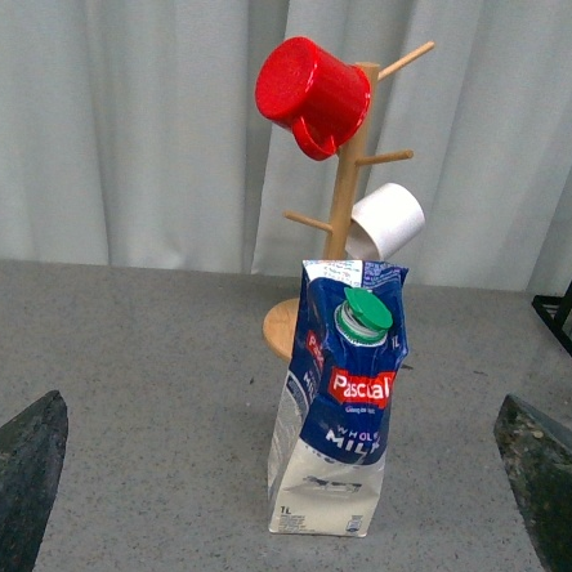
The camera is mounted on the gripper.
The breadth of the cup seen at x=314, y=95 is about 9.2 cm.
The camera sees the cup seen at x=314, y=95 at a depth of 39.2 cm.
